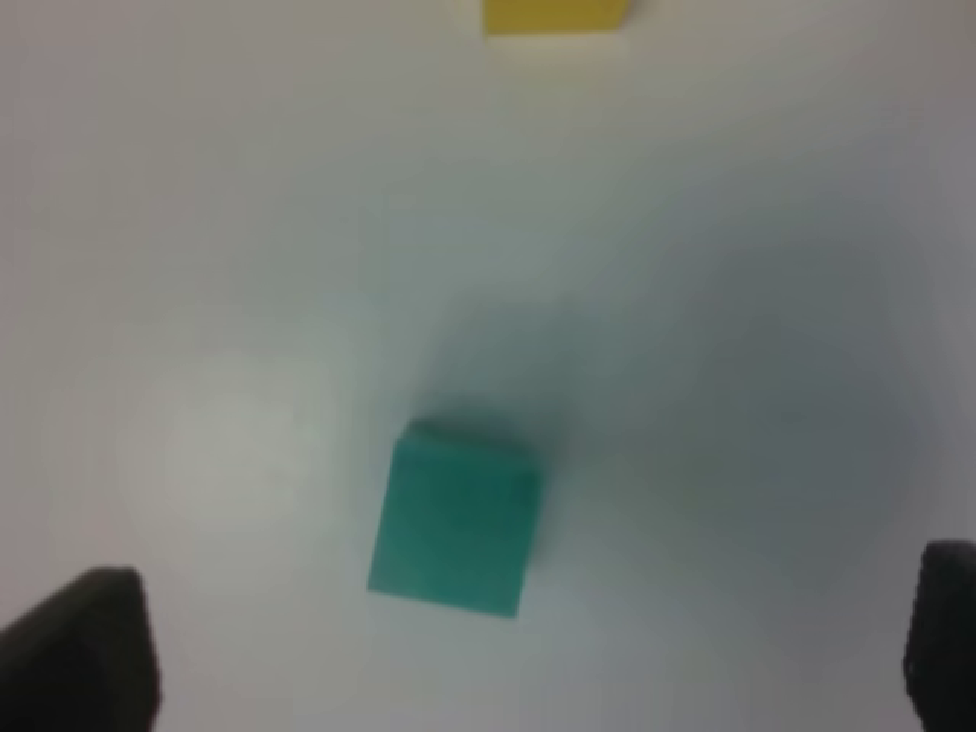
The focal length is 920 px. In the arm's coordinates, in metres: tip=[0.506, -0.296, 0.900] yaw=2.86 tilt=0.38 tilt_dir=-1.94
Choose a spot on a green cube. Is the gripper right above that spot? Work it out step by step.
Green cube: pixel (456, 520)
Going straight down, the gripper lands at: (485, 484)
Gap right in the picture ~ -0.008 m
Gap up in the picture ~ -0.009 m
Picture right, in the arm's axes = (cos(yaw), sin(yaw)) = (cos(2.86), sin(2.86)) = (-0.961, 0.278)
Picture up, in the arm's axes = (-sin(yaw), cos(yaw)) = (-0.278, -0.961)
Move = gap right * picture right + gap up * picture up = -0.008 * (-0.961, 0.278) + (-0.009) * (-0.278, -0.961) = (0.010, 0.006) m
Goal = tip + move = (0.506, -0.296) + (0.010, 0.006) = (0.516, -0.290) m
Length of the move = sqrt(0.010**2 + 0.006**2) = 0.012 m
Lined up (within 0.02 m)? 0.012 < 0.02, so yes
